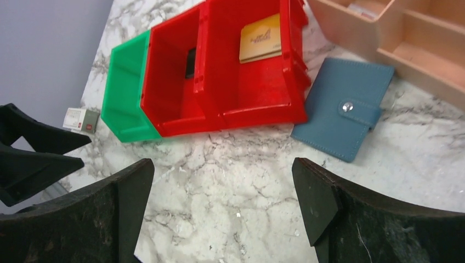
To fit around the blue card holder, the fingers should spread 7.8 cm.
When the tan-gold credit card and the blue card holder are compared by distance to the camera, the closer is the blue card holder.
